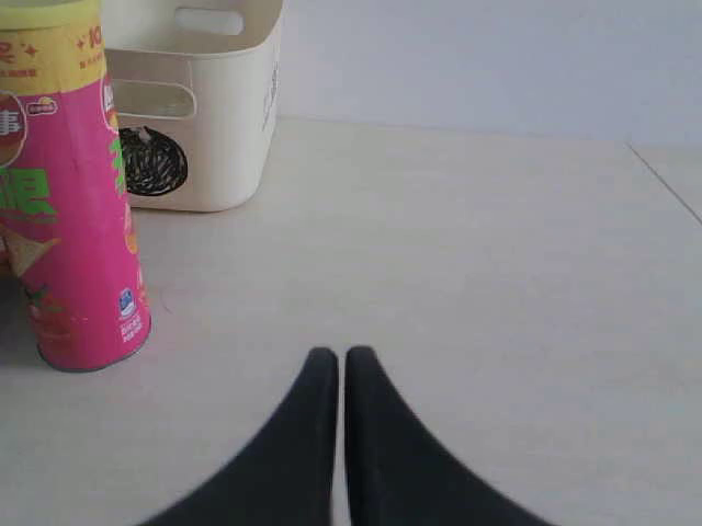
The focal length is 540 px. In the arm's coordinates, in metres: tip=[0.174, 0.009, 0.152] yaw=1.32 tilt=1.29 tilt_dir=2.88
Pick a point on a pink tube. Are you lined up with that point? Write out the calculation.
Pink tube: pixel (69, 186)
Going straight down, the gripper lands: below the picture
Offset right in the picture ≈ -0.128 m
Offset up in the picture ≈ 0.146 m
Picture right, in the arm's axes = (cos(yaw), sin(yaw)) = (cos(1.32), sin(1.32)) = (0.248, 0.969)
Picture up, in the arm's axes = (-sin(yaw), cos(yaw)) = (-0.969, 0.248)
Move = offset right × picture right + offset up × picture up = -0.128 × (0.248, 0.969) + 0.146 × (-0.969, 0.248) = (-0.173, -0.088) m
Goal = tip + move = (0.174, 0.009) + (-0.173, -0.088) = (0.001, -0.079) m
Distance to move = √((-0.173)² + (-0.088)²) = 0.194 m
Lined up (within 0.02 m)? 0.194 ≥ 0.02, so no
